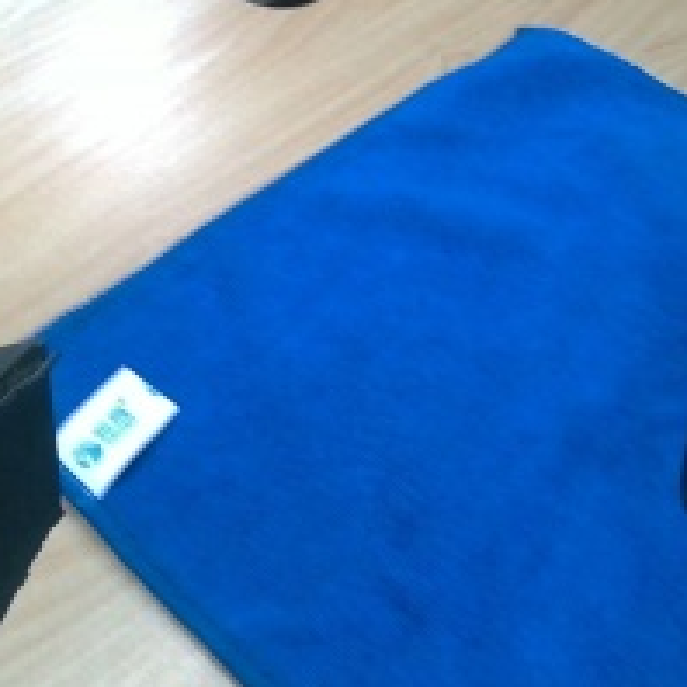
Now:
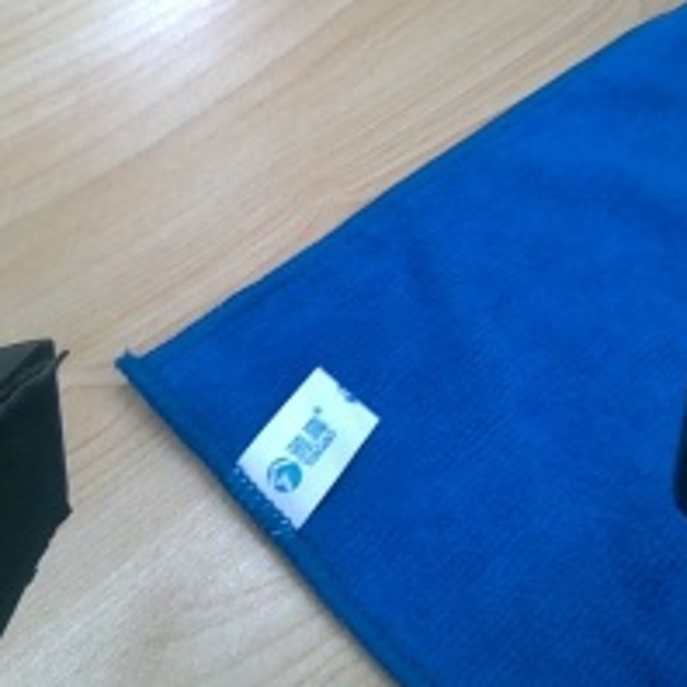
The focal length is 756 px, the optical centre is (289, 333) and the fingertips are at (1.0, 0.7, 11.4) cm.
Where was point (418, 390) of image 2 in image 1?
[215, 383]
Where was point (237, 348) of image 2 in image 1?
[62, 357]
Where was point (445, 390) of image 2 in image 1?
[239, 382]
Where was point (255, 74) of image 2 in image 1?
[100, 139]
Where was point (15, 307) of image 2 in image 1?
out of view
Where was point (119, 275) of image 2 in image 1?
out of view
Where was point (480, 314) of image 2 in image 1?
[275, 318]
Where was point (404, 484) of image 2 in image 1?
[198, 459]
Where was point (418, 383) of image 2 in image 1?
[215, 377]
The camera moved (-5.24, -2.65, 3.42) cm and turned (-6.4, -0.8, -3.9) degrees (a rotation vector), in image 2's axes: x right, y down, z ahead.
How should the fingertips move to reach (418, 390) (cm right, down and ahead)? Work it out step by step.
Same point in image 1: (215, 383)
Lens distortion: small
Without the rotation = (215, 383) rotated by (6.4, 0.8, 3.9) degrees = (225, 294)
Shift in x = 225 - 418 = -193 px
Pixels from centre = 225 - 289 = -64 px
Depth = (focal length * move right - pixels from centre * move ahead) / shift = (756 * (-5.24) - (-64) * 3.42) / (-193) = (-3961.44 - (-218.88)) / (-193) = -3742.56 / (-193) = 19.4 cm
Right of the camera = (x - centre x) * depth / focal length = (418 - 289) * 19.4 / 756 = 3.3 cm
Down from the camera = (y - centre y) * depth / focal length = (390 - 333) * 19.4 / 756 = 1.5 cm
Offset = (right, down, depth) - fingertips = (3.3, 1.5, 19.4) - (1.0, 0.7, 11.4) = (2.3, 0.8, 8.0) cm
Between the fingers? no
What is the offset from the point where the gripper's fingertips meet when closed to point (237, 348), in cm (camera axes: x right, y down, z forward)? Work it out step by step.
Same point in image 1: (62, 357)
Lens distortion: small
Without the rotation = (62, 357) rotated by (6.4, 0.8, 3.9) degrees = (74, 257)
Shift in x = 74 - 237 = -163 px
Pixels from centre = 74 - 289 = -215 px
Depth = (focal length * move right - pixels from centre * move ahead) / shift = (756 * (-5.24) - (-215) * 3.42) / (-163) = (-3961.44 - (-735.3)) / (-163) = -3226.14 / (-163) = 19.8 cm
Right of the camera = (x - centre x) * depth / focal length = (237 - 289) * 19.8 / 756 = -1.4 cm
Down from the camera = (y - centre y) * depth / focal length = (348 - 333) * 19.8 / 756 = 0.4 cm
Offset = (right, down, depth) - fingertips = (-1.4, 0.4, 19.8) - (1.0, 0.7, 11.4) = (-2.4, -0.3, 8.4) cm
Between the fingers? no
